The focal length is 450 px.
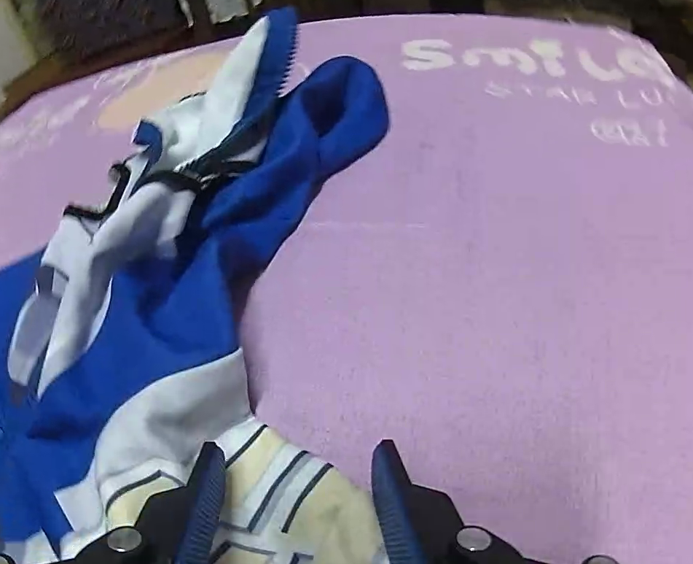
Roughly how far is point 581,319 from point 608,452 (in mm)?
50

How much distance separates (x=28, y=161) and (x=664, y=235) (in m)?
0.51

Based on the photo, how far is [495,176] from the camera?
0.692 feet

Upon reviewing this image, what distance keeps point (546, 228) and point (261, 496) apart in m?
0.15

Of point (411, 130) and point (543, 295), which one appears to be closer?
point (543, 295)

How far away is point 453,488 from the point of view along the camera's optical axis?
0.378ft

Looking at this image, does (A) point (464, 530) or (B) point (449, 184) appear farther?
(B) point (449, 184)

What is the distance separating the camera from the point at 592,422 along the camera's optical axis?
0.390 feet

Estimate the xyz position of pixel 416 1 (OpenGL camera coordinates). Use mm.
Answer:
(173, 642, -873)

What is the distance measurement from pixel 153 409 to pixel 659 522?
155 mm

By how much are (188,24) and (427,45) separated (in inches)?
40.86

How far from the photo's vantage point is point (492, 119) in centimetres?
25.5

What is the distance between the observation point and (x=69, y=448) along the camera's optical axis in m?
0.12

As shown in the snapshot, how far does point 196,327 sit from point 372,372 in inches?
2.37

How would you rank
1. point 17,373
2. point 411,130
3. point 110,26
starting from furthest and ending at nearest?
point 110,26 > point 411,130 > point 17,373

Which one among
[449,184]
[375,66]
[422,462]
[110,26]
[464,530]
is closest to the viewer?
[464,530]

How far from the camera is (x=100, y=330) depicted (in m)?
0.14

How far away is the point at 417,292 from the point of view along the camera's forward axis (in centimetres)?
16.7

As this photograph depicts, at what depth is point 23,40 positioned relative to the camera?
1.06 metres

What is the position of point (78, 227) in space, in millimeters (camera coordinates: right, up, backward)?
(-127, 30, -188)

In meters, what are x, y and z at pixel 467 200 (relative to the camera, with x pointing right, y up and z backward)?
(0.056, 0.038, -0.201)

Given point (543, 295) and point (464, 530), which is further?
point (543, 295)

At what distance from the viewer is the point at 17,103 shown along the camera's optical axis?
108.7cm
